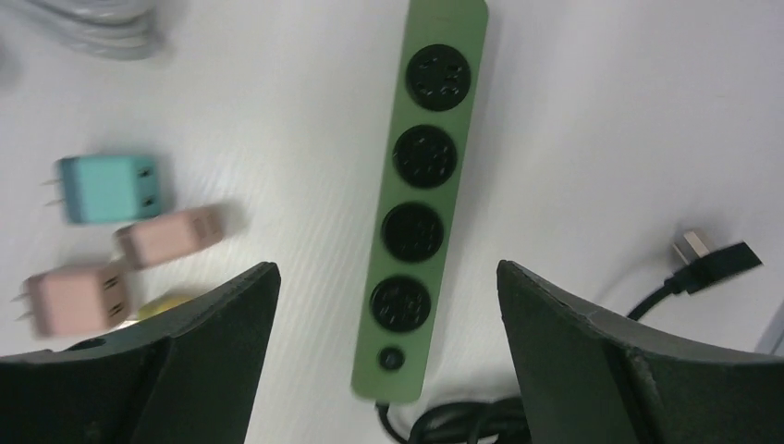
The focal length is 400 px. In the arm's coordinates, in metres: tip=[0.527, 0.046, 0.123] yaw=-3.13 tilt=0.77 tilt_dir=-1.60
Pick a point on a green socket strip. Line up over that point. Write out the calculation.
Green socket strip: pixel (447, 22)
Spot straight below the gripper: (381, 233)
Error right in the image ≈ 0.037 m
Error up in the image ≈ 0.121 m
Image right, in the arm's axes = (cos(yaw), sin(yaw)) = (cos(-3.13), sin(-3.13)) = (-1.000, -0.012)
Image up, in the arm's axes = (-sin(yaw), cos(yaw)) = (0.012, -1.000)
Move = error right × image right + error up × image up = 0.037 × (-1.000, -0.012) + 0.121 × (0.012, -1.000) = (-0.036, -0.121) m
Goal = tip + move = (0.527, 0.046) + (-0.036, -0.121) = (0.491, -0.075) m
Distance to move = √((-0.036)² + (-0.121)²) = 0.126 m
Lined up before the move (within 0.02 m)? 0.126 ≥ 0.02, so no
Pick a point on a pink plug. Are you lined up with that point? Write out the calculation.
Pink plug: pixel (165, 238)
Spot straight below the gripper: (381, 233)
Error right in the image ≈ -0.124 m
Error up in the image ≈ -0.001 m
Image right, in the arm's axes = (cos(yaw), sin(yaw)) = (cos(-3.13), sin(-3.13)) = (-1.000, -0.012)
Image up, in the arm's axes = (-sin(yaw), cos(yaw)) = (0.012, -1.000)
Move = error right × image right + error up × image up = -0.124 × (-1.000, -0.012) + (-0.001) × (0.012, -1.000) = (0.124, 0.002) m
Goal = tip + move = (0.527, 0.046) + (0.124, 0.002) = (0.651, 0.048) m
Distance to move = √(0.124² + 0.002²) = 0.124 m
Lined up (within 0.02 m)? 0.124 ≥ 0.02, so no
